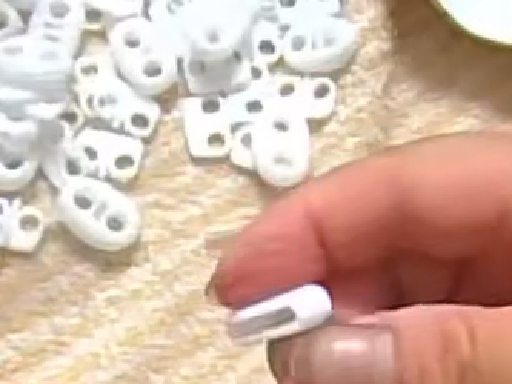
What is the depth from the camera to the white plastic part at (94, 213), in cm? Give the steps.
Edges: (57, 212), (140, 213)
Real size across the view ≈ 2.2 cm
Apparent size = √((140 − 57)² + (213 − 212)²) = 83 px
Focal length ≈ 1110 px
Depth = focal length × real size ÷ apparent size = 1110 × 2.2 ÷ 83 = 29.4 cm
